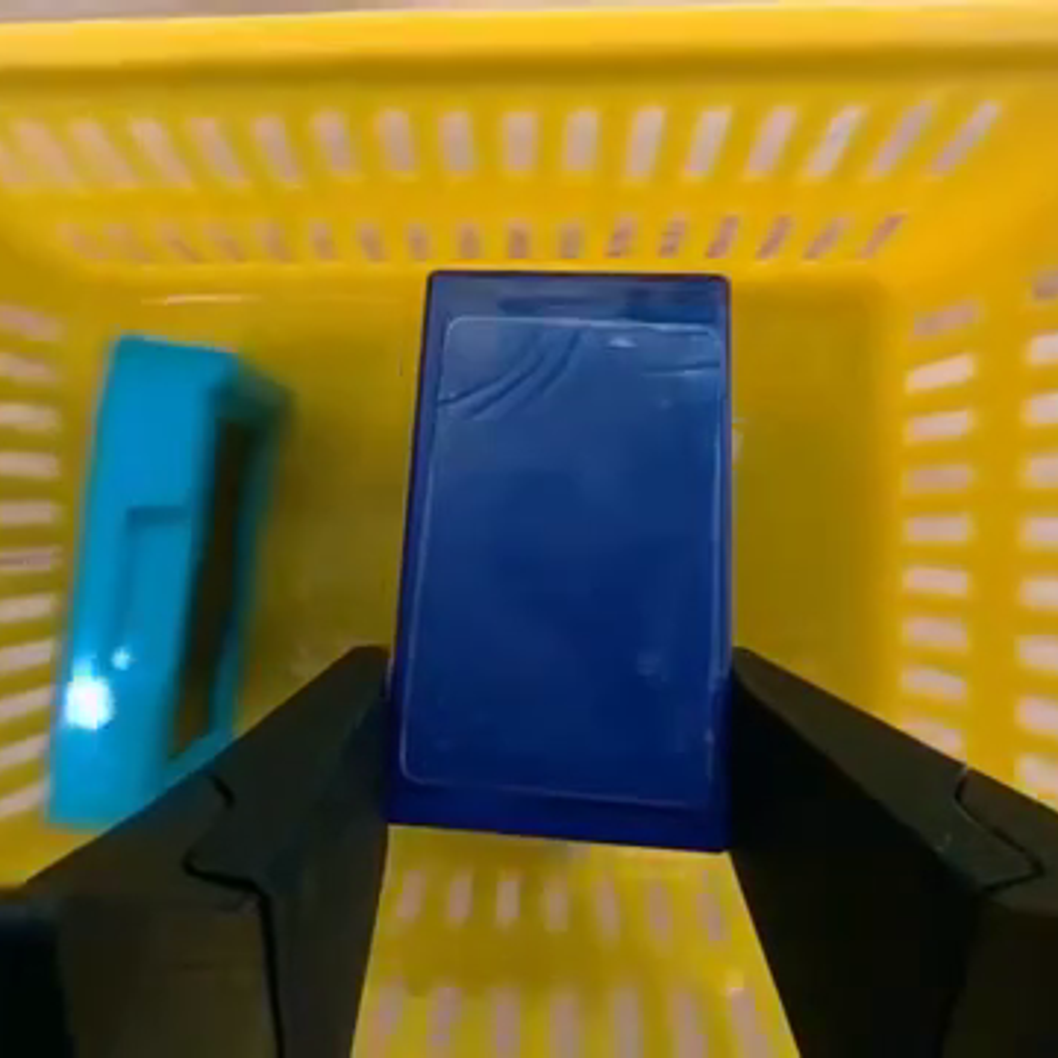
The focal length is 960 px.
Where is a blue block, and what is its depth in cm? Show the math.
Location: (562, 606)
Edge pixels: (556, 834), (573, 276)
Size in the image = sqrt((573 - 556)**2 + (834 - 276)**2) = 558 px
Physical size ~ 5.8 cm
Distance = focal length * physical size / size in the image = 960 * 5.8 / 558 = 10.0 cm
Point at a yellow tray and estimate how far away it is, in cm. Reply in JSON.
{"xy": [962, 180], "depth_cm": 11.2}
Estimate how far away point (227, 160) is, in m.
0.11
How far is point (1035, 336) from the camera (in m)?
0.11
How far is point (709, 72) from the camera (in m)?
0.09
